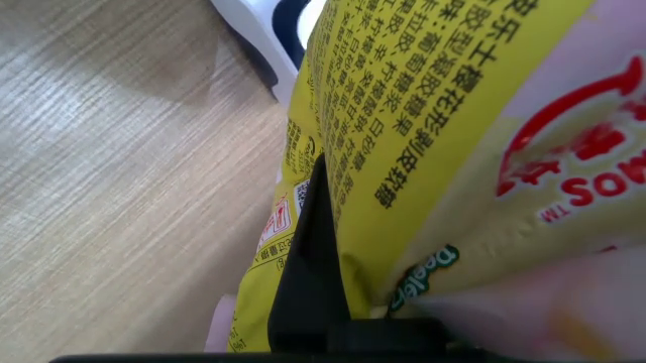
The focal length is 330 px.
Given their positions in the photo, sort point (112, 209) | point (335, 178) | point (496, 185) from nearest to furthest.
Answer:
point (496, 185), point (335, 178), point (112, 209)

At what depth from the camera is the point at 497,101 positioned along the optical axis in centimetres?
5.0

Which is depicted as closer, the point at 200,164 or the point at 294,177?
the point at 294,177

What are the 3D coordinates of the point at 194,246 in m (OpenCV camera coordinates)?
(-0.114, 0.058, 0.285)

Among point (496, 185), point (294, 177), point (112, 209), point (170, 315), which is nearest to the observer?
point (496, 185)

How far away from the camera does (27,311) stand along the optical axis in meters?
0.220

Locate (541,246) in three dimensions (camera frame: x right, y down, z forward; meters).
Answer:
(0.035, 0.011, 0.053)

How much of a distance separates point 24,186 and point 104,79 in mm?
76

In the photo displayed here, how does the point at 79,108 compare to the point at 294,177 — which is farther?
the point at 79,108

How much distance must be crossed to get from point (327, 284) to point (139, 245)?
0.229m

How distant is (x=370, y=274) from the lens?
0.228ft

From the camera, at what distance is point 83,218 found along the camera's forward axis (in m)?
0.212

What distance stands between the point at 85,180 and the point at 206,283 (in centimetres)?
15.8

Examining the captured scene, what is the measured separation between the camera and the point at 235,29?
0.214 meters

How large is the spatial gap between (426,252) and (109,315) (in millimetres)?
296

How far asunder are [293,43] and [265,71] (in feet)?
0.115

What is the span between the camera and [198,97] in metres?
0.221

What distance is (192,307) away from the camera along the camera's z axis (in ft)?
1.056

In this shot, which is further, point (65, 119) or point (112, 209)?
point (112, 209)

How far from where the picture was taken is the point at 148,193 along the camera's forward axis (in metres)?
0.233

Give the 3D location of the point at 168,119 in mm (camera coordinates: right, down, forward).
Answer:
(-104, -40, 216)

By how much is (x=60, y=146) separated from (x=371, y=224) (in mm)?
201

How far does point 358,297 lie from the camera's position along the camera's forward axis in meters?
0.070
